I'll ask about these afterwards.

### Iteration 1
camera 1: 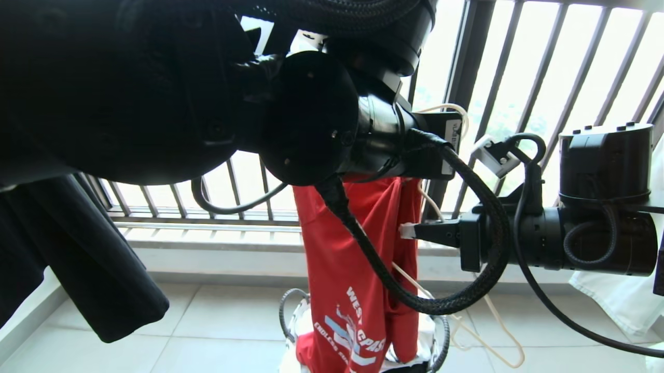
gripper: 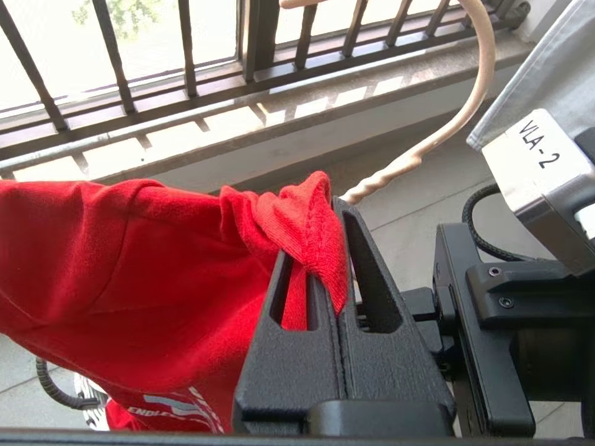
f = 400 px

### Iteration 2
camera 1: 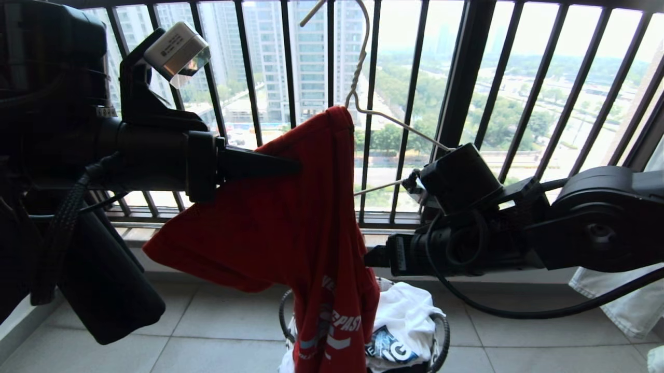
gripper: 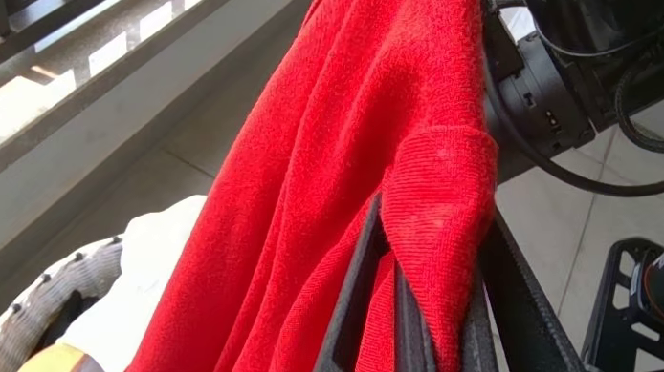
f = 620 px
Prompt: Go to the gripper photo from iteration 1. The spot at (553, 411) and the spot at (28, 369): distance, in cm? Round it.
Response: The distance is about 126 cm.

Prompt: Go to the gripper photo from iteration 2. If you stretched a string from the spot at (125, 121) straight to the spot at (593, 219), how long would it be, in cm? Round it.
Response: Best guess: 102 cm.

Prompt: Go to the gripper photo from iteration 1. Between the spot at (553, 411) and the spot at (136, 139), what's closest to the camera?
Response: That would be the spot at (136, 139).

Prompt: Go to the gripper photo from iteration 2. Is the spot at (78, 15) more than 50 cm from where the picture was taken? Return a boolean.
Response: True

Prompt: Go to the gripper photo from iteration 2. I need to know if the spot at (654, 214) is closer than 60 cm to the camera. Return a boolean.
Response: False

